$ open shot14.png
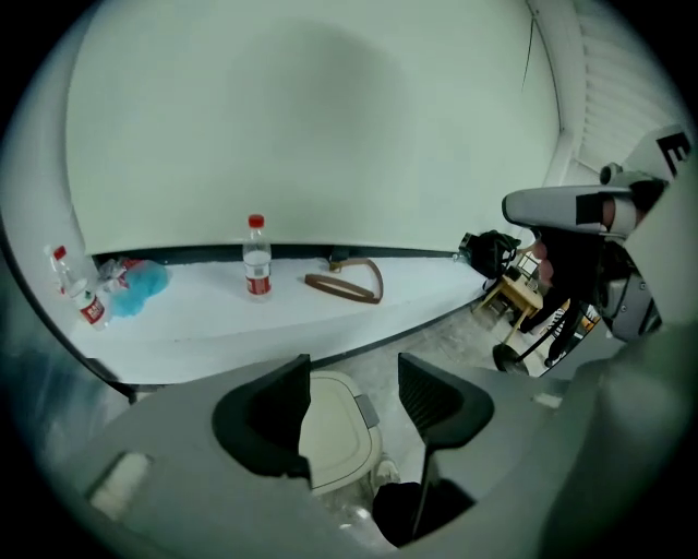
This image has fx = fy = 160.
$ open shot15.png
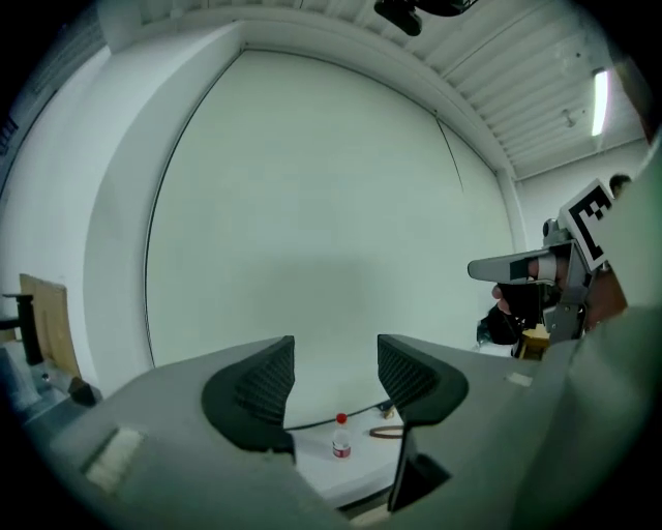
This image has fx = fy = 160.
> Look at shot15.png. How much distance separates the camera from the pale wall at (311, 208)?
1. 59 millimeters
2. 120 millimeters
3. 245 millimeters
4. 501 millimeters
4
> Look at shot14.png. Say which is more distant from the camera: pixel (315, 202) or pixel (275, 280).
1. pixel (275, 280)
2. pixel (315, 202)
1
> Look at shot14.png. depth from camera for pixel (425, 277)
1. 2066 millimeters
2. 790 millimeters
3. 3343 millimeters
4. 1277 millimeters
2
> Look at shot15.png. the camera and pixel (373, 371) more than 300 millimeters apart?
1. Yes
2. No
1
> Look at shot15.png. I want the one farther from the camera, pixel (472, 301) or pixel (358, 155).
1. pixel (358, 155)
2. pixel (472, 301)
2
